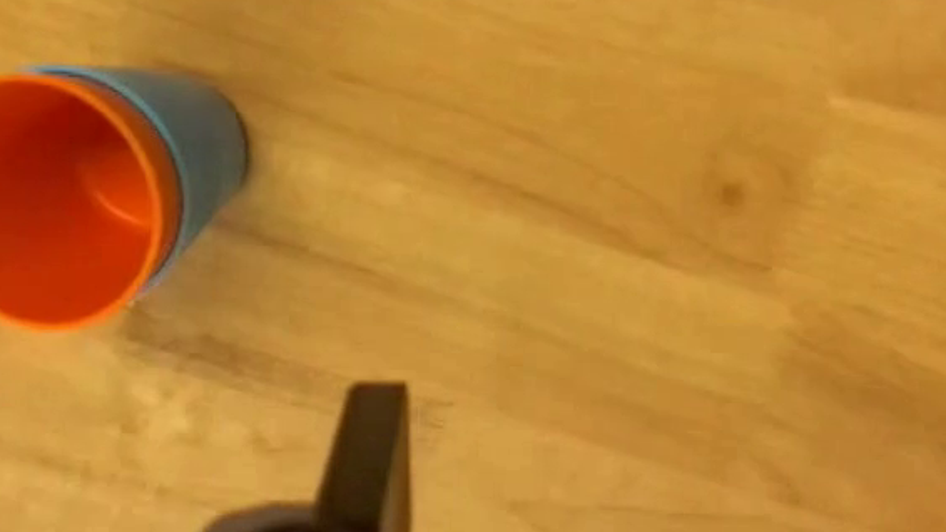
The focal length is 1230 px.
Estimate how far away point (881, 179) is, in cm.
42.7
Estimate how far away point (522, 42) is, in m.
0.432
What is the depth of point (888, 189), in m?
0.428
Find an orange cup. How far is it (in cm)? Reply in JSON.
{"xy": [50, 199], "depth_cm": 43.3}
